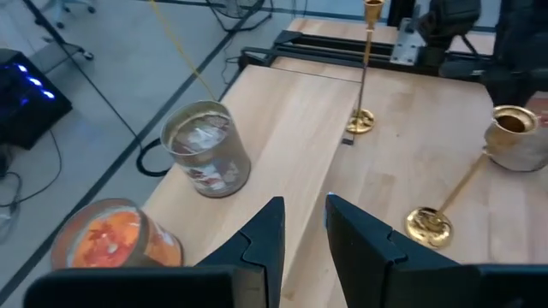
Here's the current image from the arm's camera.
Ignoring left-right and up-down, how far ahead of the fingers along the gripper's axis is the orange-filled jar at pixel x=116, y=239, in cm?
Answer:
Approx. 10.7 cm
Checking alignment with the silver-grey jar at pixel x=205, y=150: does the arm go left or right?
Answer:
Left
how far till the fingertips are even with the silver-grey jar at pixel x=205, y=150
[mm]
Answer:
Approx. 155 mm
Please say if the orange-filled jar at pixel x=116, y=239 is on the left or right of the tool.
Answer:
Left
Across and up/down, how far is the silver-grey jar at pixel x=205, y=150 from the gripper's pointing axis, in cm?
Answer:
7.8 cm left / 2.9 cm down
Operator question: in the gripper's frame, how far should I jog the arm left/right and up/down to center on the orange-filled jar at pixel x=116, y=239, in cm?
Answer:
15.3 cm left / 9.8 cm down
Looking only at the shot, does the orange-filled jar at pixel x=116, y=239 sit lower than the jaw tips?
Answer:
Yes
